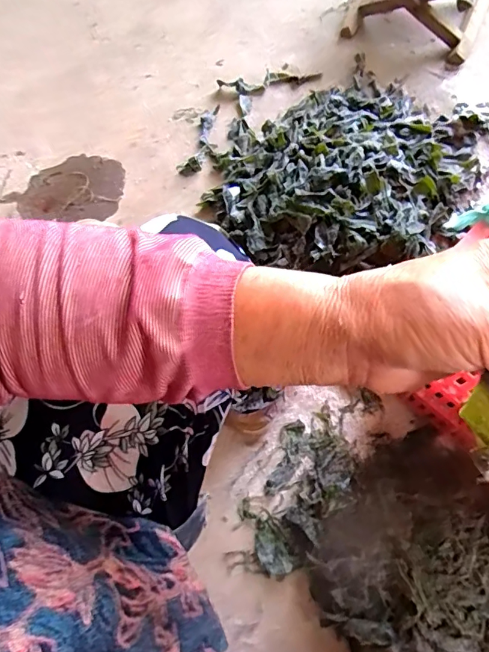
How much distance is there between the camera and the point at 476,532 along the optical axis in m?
0.562

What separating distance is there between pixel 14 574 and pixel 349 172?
2.006 ft

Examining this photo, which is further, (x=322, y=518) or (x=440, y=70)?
(x=440, y=70)

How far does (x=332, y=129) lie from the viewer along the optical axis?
2.399 ft

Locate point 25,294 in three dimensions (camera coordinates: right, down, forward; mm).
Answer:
(-98, -14, 207)

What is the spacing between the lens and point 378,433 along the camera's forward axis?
0.637 m

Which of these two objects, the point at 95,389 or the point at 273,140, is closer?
the point at 95,389

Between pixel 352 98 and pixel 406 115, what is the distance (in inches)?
4.43

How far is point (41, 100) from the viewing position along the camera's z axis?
3.043 ft

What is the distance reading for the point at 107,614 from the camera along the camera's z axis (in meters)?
0.231

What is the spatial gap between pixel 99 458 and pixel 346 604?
0.407m

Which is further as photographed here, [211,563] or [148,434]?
[211,563]

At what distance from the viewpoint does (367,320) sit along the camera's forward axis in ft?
0.583

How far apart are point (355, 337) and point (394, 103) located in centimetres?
75.5

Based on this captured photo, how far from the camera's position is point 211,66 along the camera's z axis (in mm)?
914

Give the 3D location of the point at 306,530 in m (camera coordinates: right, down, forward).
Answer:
(0.080, 0.260, 0.584)

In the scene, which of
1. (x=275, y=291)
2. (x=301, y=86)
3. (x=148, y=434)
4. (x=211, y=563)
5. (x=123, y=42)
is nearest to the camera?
(x=275, y=291)

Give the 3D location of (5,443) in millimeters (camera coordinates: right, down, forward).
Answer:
(-159, 77, 315)

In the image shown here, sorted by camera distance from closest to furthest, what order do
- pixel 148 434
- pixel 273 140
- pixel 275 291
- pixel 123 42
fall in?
1. pixel 275 291
2. pixel 148 434
3. pixel 273 140
4. pixel 123 42

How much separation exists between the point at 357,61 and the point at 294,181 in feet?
1.314

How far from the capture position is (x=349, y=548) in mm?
553

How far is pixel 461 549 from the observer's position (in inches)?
21.13

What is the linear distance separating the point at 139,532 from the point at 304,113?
29.58 inches
